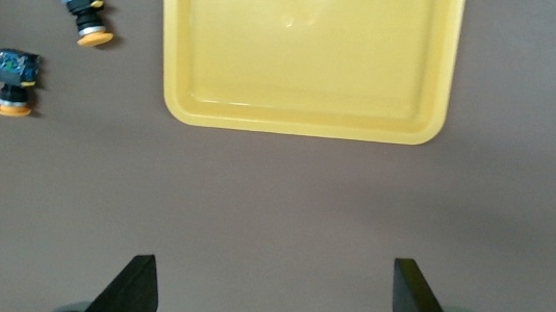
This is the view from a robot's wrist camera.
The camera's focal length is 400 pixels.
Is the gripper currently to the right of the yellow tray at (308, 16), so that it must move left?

No

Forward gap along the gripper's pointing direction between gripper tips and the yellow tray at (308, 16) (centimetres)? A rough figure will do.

33 centimetres

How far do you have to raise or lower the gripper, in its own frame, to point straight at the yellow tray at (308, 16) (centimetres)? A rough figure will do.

Up: 15 centimetres

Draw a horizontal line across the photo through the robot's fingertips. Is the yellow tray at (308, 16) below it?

No

